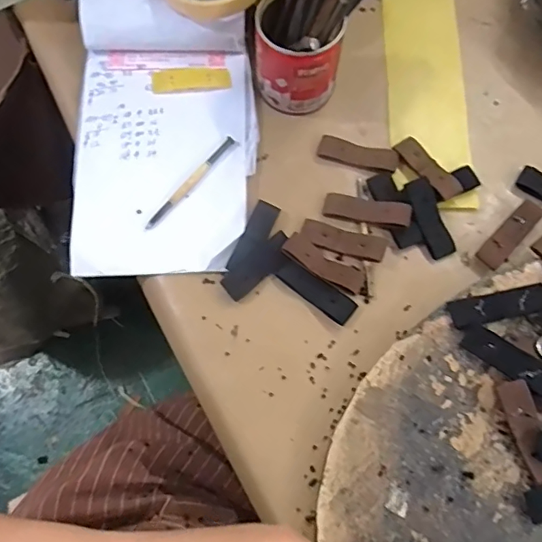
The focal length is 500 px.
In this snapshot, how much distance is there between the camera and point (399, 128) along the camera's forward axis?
409mm

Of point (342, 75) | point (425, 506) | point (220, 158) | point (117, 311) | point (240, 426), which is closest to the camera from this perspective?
point (425, 506)

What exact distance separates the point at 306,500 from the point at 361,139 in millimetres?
274

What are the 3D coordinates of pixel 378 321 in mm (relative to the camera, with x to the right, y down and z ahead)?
(77, 36, 356)

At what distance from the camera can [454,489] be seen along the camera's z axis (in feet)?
1.009

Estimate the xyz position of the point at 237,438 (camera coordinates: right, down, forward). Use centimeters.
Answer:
(-2.3, 11.3, 33.3)

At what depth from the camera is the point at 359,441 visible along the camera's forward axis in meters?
0.315

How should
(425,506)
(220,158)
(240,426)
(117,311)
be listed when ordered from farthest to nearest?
1. (117,311)
2. (220,158)
3. (240,426)
4. (425,506)

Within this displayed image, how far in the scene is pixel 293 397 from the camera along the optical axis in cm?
33.8

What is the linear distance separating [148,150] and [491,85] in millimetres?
299

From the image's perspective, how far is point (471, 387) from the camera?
32.8cm

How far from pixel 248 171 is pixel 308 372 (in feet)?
0.529

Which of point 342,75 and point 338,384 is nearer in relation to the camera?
point 338,384

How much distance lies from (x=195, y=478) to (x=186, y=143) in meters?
0.266

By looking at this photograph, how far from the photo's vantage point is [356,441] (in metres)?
0.315

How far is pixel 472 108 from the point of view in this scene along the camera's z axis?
42.4cm

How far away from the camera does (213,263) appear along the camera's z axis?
0.363m

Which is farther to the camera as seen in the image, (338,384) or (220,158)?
(220,158)

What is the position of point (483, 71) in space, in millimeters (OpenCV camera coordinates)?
(186, -175, 436)

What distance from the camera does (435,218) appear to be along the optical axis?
372 mm

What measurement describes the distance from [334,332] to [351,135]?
165 millimetres

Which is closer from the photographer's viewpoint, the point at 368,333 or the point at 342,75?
the point at 368,333

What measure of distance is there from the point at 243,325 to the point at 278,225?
0.265ft
